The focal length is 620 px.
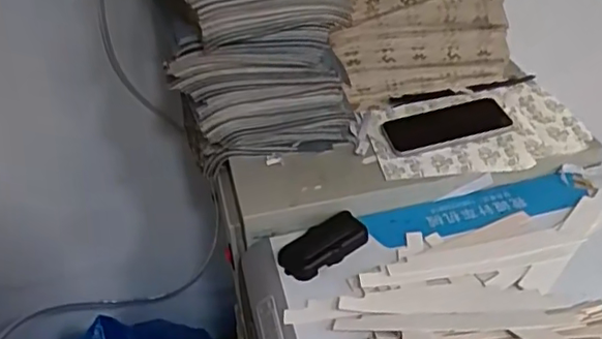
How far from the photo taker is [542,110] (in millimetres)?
856

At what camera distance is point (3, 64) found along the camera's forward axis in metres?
1.049

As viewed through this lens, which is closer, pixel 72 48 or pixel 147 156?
pixel 72 48

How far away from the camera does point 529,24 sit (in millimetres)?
1160

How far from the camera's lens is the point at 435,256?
2.281 feet

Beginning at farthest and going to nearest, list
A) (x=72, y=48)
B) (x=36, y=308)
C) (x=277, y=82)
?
(x=36, y=308)
(x=72, y=48)
(x=277, y=82)

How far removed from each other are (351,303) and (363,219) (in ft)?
0.430

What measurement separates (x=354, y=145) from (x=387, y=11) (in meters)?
0.179

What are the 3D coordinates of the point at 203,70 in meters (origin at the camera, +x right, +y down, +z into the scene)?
(-0.116, -0.117, 0.732)

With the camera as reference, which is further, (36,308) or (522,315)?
(36,308)

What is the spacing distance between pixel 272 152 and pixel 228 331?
672 mm

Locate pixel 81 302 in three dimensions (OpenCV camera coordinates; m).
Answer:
(-0.441, 0.267, 1.241)

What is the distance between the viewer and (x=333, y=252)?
705 mm

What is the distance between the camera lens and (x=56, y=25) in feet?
3.074

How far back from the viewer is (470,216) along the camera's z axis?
75.6 centimetres

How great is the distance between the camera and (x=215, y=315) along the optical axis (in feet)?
4.345

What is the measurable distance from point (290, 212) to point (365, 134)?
17.7cm

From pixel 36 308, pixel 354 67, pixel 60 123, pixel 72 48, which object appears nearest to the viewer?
pixel 354 67

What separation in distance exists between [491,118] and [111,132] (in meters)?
0.648

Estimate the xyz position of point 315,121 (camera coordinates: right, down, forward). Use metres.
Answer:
(0.020, -0.063, 0.809)

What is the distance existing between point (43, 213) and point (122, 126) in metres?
0.274

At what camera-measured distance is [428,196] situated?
76.7cm

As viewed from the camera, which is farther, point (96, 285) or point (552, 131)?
point (96, 285)
